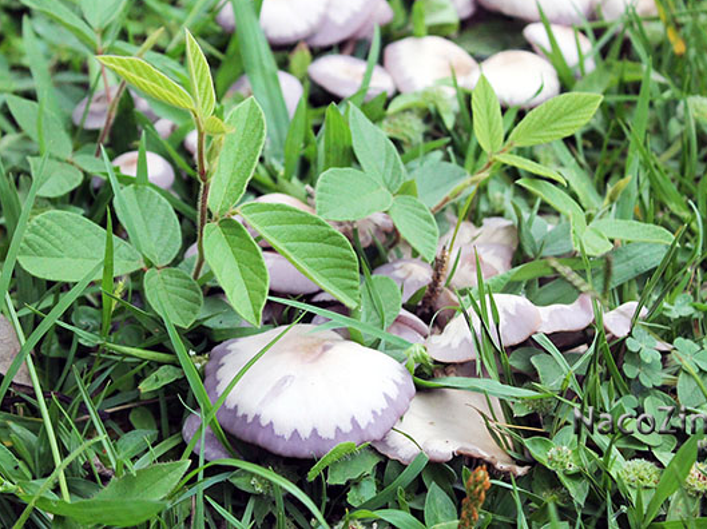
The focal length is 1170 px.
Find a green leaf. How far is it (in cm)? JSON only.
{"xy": [309, 247], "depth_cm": 48.9}
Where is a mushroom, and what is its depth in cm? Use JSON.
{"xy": [305, 392], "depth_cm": 49.7}
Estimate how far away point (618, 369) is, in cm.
54.8
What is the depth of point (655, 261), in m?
0.591
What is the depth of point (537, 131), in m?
0.548
